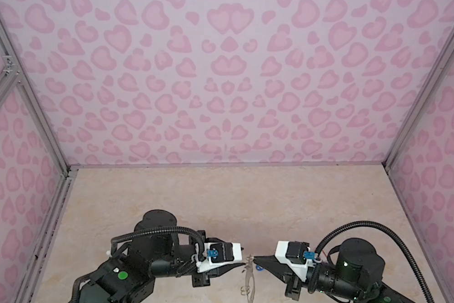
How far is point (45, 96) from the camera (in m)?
1.04
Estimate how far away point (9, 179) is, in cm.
95.8
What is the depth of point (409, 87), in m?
1.02
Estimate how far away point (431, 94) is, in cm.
100.4
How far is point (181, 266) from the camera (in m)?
0.60
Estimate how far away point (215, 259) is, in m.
0.55
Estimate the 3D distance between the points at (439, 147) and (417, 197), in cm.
18.3
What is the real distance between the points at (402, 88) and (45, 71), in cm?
106.0
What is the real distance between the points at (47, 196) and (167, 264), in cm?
76.0
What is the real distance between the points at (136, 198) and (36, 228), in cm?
33.3
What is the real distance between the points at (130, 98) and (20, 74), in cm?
30.3
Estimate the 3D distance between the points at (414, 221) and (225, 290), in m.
0.69
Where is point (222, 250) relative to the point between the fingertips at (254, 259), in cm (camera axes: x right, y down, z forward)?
-7.0, -4.3, -15.0
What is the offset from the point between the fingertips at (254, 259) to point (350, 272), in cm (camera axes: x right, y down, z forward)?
14.6, -0.1, -12.2
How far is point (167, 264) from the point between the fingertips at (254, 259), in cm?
19.4
